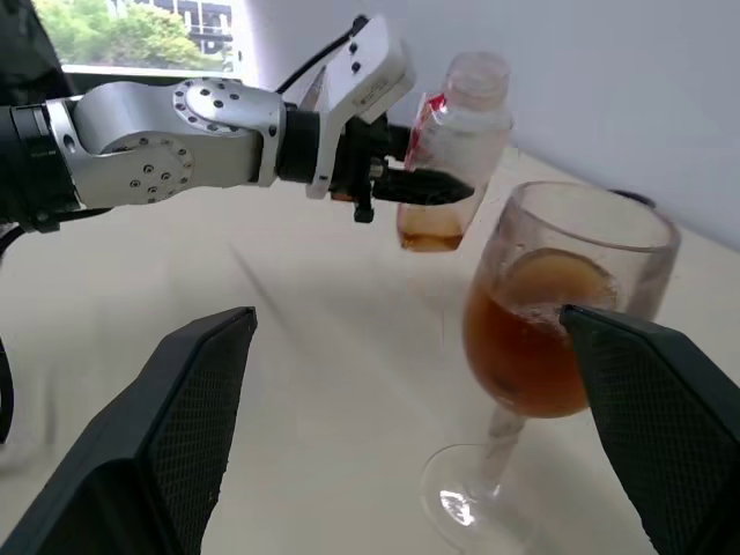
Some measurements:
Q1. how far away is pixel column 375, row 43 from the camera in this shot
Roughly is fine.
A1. 10 inches

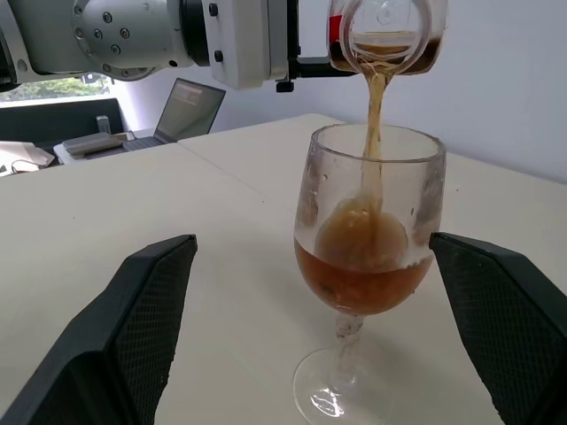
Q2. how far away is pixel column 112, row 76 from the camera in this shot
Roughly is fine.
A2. 9 inches

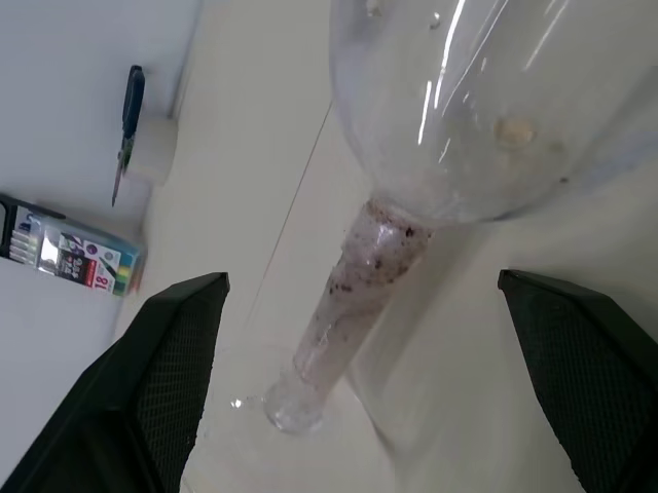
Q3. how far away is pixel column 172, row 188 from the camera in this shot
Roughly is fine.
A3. 20 inches

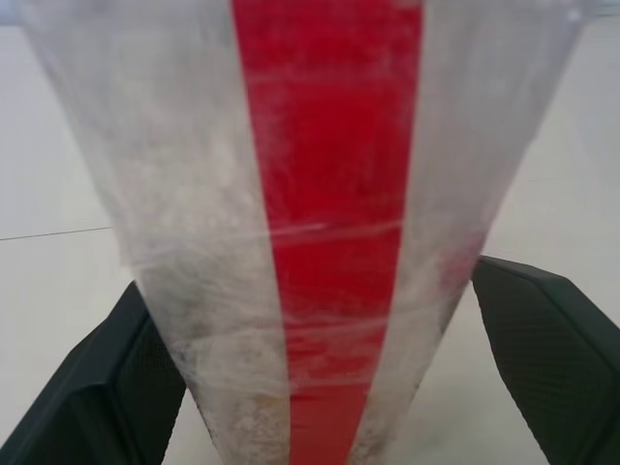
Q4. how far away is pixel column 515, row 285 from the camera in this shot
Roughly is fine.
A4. 3 inches

